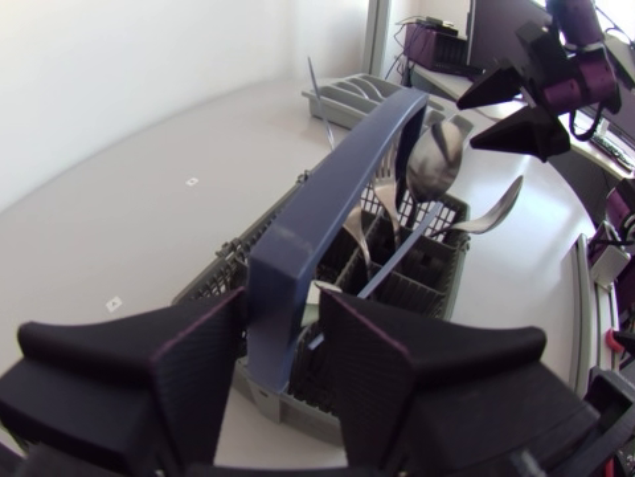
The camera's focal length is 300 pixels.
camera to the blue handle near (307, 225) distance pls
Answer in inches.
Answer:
3.4in
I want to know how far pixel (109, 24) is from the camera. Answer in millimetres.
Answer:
362mm
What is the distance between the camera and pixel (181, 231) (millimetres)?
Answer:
361mm
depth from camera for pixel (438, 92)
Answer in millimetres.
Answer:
1115mm
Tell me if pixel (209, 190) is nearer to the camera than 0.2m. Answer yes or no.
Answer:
No
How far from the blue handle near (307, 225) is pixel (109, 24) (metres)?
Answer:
0.629m
